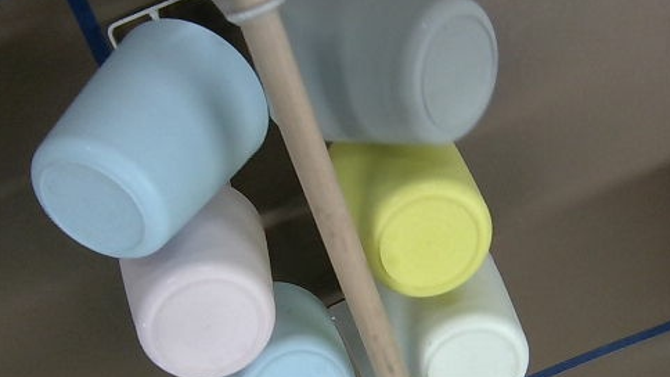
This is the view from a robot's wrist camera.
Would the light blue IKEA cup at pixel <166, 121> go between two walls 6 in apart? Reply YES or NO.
YES
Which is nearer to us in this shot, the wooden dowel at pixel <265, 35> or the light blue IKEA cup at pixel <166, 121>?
wooden dowel
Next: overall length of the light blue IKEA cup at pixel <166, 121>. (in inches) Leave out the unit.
4.0
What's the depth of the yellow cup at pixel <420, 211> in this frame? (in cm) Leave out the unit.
26.2
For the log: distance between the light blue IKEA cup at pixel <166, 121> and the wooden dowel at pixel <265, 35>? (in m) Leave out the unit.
0.060
